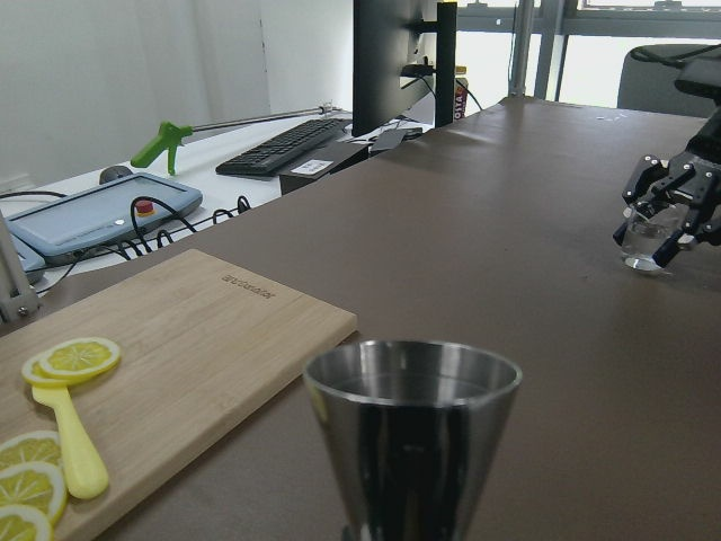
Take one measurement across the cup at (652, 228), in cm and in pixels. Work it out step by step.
Physical size ≈ 7.3 cm
Edge pixels: (642, 270), (659, 202)
Size in the image = √((659 − 642)² + (270 − 202)²) = 70 px
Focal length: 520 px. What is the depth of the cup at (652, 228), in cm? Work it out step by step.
Depth = focal length × physical size / size in the image = 520 × 7.3 / 70 = 54.2 cm
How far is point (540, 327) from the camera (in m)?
0.478
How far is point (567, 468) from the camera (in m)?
0.343
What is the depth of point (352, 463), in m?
0.133
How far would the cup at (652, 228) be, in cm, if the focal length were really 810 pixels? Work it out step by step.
Depth = focal length × physical size / size in the image = 810 × 7.3 / 70 = 84.5 cm
